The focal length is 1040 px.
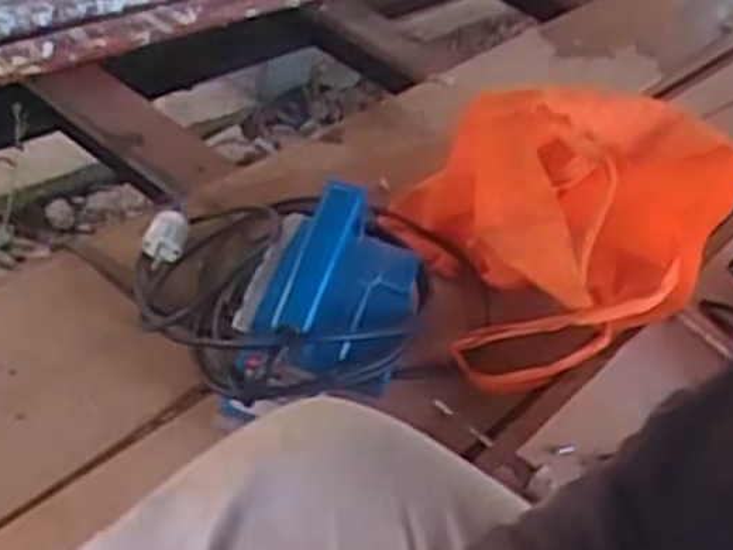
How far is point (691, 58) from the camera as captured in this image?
180.4 cm

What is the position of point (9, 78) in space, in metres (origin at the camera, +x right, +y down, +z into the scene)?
(-0.426, -0.234, 1.232)

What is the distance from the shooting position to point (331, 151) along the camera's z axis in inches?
47.60

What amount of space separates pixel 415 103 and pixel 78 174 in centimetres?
151.7

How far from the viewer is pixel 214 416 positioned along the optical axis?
837mm

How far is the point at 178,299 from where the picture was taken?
98.4 centimetres

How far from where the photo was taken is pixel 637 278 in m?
1.056

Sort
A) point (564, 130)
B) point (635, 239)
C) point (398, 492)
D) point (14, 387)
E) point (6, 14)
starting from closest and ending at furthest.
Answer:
point (398, 492) < point (14, 387) < point (564, 130) < point (635, 239) < point (6, 14)

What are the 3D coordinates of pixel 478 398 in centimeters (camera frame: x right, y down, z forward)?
(10.0, 11.1, 92.9)

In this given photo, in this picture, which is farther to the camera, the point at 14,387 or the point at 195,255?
the point at 195,255

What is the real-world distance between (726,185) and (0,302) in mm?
681

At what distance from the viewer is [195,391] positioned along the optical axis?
0.856 meters

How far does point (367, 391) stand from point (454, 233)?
0.949 ft

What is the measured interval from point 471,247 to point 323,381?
0.315 m

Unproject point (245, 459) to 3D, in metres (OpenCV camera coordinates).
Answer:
(-0.059, 0.090, 0.505)

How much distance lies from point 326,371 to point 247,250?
248 mm

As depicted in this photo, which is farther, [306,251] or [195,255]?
[195,255]

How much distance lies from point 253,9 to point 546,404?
92.9 cm

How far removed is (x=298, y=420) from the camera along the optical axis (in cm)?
52.2

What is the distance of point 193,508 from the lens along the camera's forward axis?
0.492m

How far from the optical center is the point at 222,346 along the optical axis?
31.97 inches

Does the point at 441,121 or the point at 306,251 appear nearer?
the point at 306,251

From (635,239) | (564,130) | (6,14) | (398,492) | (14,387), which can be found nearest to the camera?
(398,492)
